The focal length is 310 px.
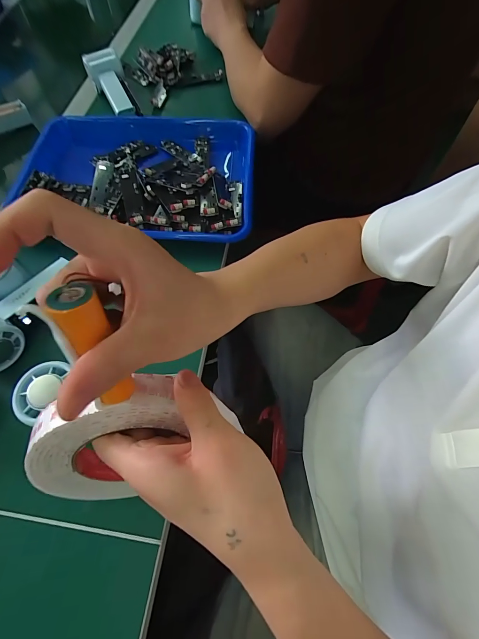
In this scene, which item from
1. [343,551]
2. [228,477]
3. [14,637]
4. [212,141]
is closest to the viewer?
[228,477]

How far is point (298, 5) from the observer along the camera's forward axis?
37.1cm

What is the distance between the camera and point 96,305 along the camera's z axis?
0.498ft

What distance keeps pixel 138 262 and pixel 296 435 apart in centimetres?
44.1

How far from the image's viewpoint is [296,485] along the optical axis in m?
0.473

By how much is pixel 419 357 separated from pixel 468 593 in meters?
0.180

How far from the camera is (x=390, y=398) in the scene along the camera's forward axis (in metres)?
0.341

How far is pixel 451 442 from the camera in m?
0.243

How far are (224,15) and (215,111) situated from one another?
161 mm

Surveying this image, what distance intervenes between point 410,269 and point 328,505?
29.7 cm

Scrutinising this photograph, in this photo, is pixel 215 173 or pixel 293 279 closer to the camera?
pixel 293 279

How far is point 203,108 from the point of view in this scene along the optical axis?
606 millimetres

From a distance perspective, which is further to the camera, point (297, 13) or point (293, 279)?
point (297, 13)

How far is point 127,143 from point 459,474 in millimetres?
603

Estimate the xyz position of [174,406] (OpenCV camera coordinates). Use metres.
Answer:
(-0.040, 0.054, 0.195)

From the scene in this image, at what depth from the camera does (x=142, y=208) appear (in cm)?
40.9

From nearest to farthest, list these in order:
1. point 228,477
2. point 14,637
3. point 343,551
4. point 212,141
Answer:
point 228,477, point 14,637, point 343,551, point 212,141

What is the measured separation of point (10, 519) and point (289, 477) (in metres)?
0.355

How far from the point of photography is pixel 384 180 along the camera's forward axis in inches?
30.50

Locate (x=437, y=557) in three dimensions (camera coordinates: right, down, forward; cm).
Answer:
(15.4, 18.5, 24.4)

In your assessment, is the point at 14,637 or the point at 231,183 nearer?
the point at 14,637

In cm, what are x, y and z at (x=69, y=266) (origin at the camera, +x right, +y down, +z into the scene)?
(-8.8, -2.7, 16.2)

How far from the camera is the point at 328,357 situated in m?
0.542
